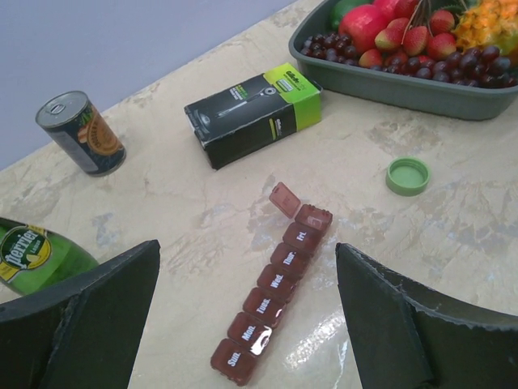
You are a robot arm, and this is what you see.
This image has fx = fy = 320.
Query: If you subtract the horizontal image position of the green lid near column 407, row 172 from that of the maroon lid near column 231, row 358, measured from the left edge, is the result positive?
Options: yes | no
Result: no
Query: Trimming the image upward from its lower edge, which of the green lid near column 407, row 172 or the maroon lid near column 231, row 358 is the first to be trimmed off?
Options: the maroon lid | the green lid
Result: the maroon lid
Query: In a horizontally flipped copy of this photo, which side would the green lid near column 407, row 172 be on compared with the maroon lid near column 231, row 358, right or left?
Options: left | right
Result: left
